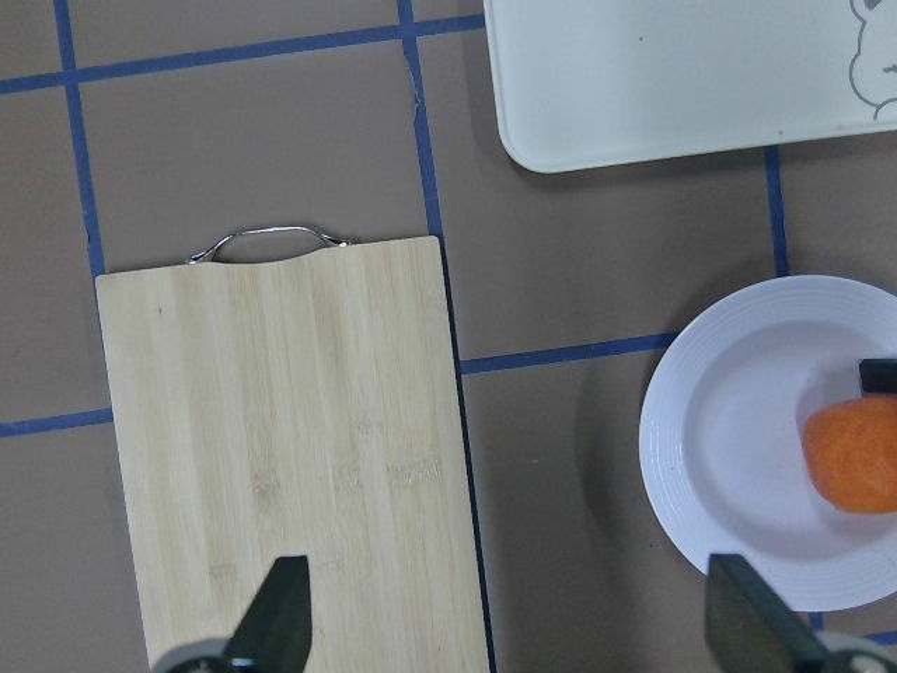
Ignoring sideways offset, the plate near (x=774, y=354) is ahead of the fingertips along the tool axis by 28.5 centimeters.
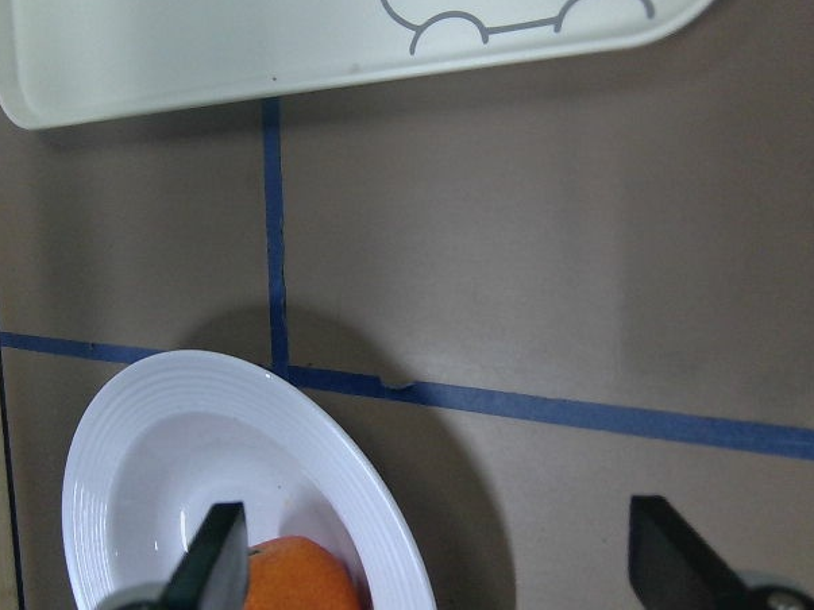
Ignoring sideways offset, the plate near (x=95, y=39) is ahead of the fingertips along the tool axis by 18.3 centimeters.
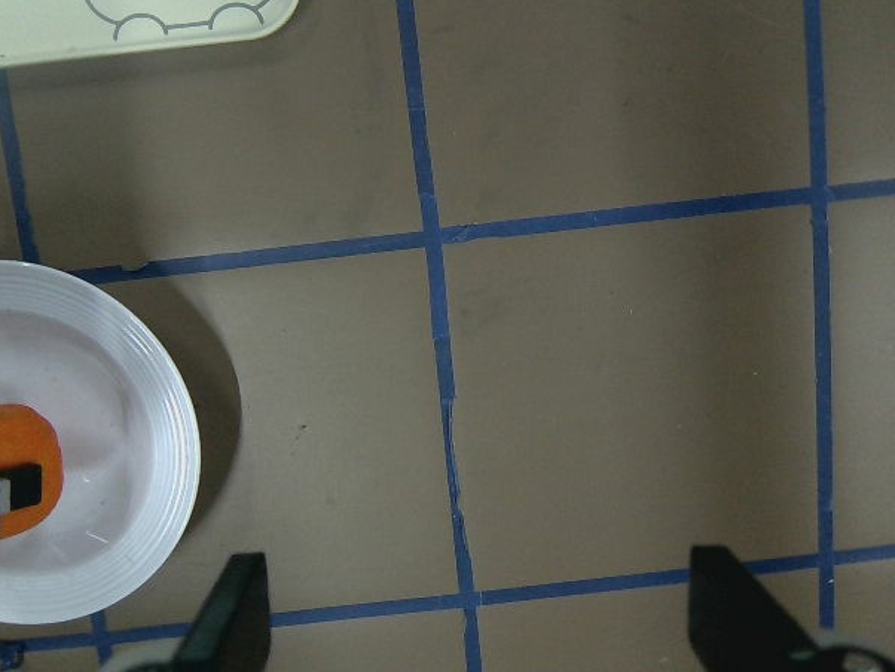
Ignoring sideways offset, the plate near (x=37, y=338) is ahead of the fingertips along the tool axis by 25.7 centimeters.
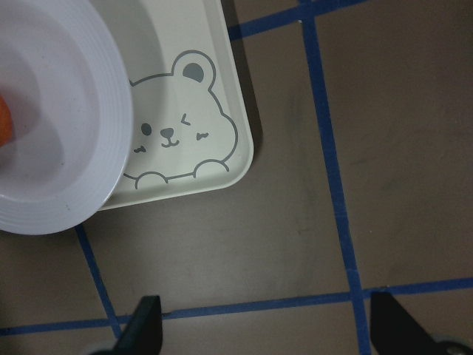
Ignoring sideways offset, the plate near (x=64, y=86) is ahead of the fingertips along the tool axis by 14.2 centimeters.
